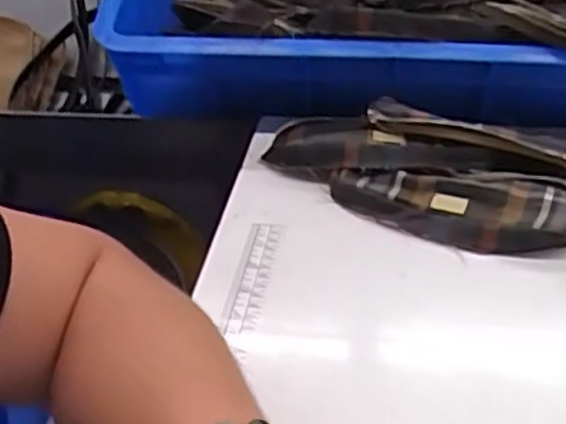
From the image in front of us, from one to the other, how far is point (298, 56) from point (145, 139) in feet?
1.13

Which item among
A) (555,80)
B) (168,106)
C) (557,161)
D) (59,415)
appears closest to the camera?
(59,415)

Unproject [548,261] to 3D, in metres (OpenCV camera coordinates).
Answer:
(0.178, 0.033, 0.485)

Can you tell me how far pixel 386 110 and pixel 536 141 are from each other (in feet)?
0.39

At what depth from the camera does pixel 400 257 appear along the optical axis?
1.633 ft

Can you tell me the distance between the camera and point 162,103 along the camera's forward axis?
691 mm

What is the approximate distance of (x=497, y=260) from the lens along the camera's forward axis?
49.0cm

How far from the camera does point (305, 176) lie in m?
0.57

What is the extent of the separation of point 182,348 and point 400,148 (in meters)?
0.28

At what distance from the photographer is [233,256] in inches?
19.72

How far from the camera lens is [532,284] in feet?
1.55

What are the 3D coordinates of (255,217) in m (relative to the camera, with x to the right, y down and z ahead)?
(-0.020, 0.004, 0.544)

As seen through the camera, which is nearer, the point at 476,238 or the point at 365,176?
the point at 476,238

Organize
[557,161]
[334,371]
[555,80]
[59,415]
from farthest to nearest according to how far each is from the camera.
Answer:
[555,80]
[557,161]
[334,371]
[59,415]

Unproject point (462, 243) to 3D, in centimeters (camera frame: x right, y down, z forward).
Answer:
(12.3, 2.2, 50.0)

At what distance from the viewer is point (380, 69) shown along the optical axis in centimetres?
60.7

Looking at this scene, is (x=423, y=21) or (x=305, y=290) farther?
(x=423, y=21)

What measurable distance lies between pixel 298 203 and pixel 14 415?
40.1 cm

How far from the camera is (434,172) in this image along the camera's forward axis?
0.55 m

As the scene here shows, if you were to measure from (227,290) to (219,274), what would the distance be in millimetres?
14

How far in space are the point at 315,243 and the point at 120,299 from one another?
0.17 m

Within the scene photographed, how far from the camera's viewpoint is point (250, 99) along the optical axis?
65.8 centimetres

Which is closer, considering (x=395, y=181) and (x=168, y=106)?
(x=395, y=181)
